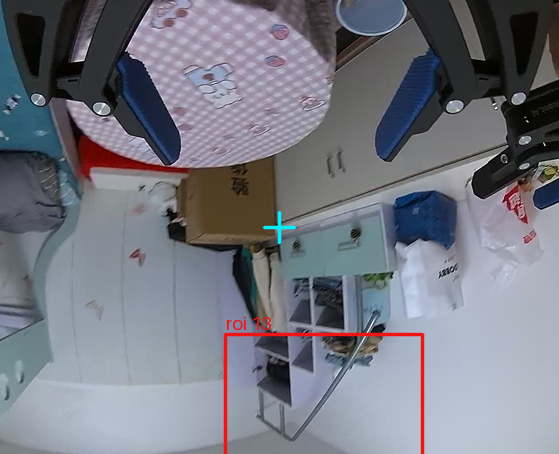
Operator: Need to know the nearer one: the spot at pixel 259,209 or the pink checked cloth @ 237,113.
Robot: The pink checked cloth @ 237,113
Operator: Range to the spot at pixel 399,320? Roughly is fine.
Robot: 1.3 m
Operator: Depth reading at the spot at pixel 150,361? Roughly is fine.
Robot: 1.5 m
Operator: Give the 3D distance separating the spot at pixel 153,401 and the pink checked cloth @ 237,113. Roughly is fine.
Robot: 2.0 m
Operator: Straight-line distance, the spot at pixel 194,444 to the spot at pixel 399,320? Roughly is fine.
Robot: 1.9 m
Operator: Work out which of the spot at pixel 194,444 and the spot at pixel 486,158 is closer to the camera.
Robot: The spot at pixel 486,158
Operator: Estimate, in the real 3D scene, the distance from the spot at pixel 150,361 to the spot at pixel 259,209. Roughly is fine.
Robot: 1.4 m
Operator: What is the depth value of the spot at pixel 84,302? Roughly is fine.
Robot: 1.4 m
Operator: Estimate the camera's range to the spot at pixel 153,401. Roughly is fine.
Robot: 1.5 m
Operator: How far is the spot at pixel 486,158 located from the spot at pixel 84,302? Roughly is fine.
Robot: 2.3 m
